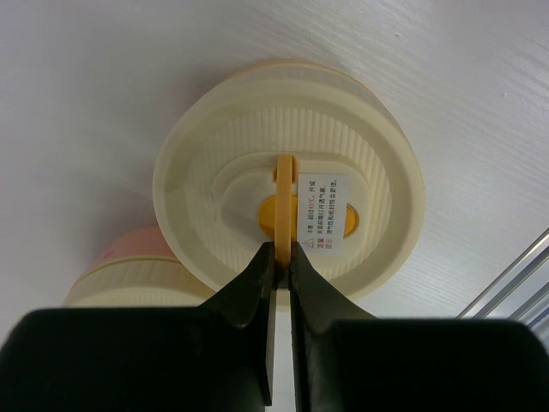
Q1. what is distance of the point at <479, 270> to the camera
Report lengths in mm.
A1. 258 mm

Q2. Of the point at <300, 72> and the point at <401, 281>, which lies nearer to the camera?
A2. the point at <300, 72>

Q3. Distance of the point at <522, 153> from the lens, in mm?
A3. 210 mm

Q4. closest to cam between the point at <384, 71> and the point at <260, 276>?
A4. the point at <260, 276>

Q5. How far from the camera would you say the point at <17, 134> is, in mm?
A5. 186 mm

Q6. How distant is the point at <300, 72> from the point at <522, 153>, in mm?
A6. 174 mm

